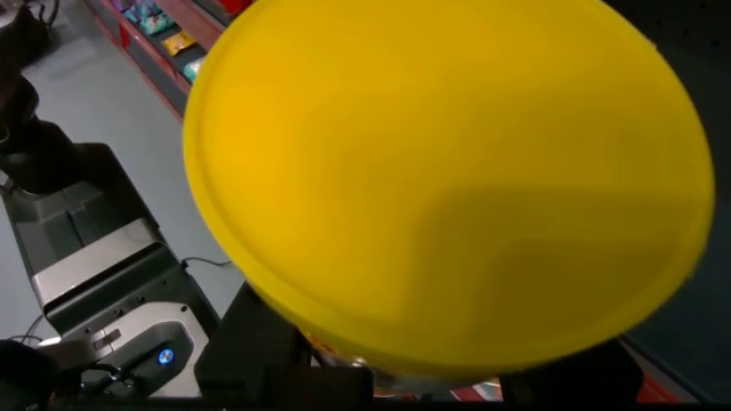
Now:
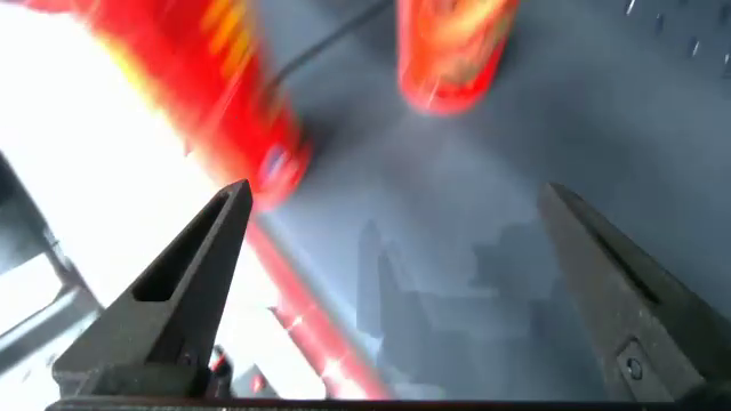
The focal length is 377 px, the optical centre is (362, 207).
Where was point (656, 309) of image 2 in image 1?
on the gripper
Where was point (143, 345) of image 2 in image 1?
on the gripper
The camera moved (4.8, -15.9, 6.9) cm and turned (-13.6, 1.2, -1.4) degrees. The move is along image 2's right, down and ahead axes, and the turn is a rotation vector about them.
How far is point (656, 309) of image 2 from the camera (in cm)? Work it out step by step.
Match in image 1: it moves with the camera, so can't triangulate
Depth by eye ≈ 7.4 cm
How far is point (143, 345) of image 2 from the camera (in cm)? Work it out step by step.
Match in image 1: it moves with the camera, so can't triangulate
Depth by eye ≈ 6.8 cm
